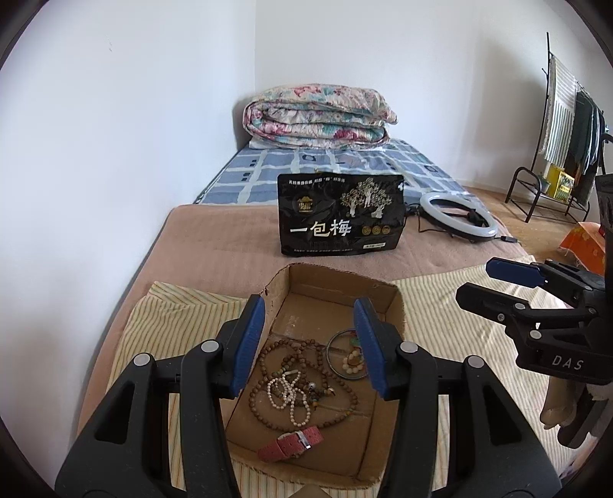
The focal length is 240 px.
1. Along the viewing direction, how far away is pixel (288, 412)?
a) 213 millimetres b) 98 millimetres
a)
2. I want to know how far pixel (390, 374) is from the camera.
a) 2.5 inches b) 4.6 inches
a)
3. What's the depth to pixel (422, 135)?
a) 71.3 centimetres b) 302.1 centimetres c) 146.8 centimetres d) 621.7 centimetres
c)
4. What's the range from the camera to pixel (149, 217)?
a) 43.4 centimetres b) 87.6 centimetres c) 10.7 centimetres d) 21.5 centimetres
a)
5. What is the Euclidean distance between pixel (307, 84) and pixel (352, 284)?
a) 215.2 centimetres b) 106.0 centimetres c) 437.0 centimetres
b)
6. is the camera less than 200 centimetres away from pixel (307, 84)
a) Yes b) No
a)
